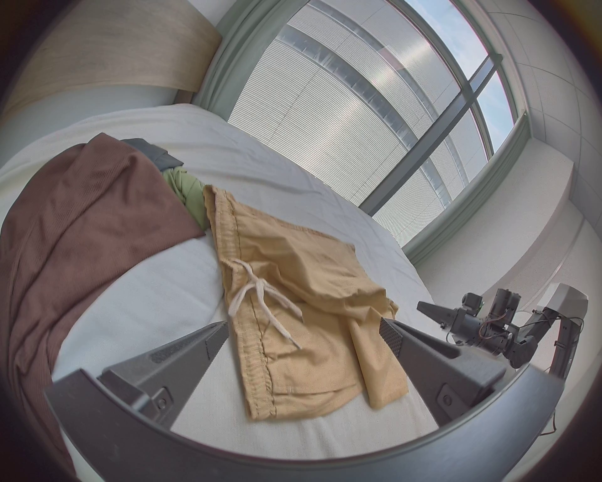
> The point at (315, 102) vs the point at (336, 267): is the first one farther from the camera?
yes
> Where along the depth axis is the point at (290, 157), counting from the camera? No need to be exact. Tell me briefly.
Depth: 106 cm.
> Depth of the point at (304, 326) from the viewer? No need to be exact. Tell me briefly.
22 cm or so.
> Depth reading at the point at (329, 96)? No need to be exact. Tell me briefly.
Looks like 80 cm.
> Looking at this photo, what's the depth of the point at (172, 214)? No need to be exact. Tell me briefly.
About 17 cm.
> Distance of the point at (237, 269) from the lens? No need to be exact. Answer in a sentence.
Its depth is about 18 cm.
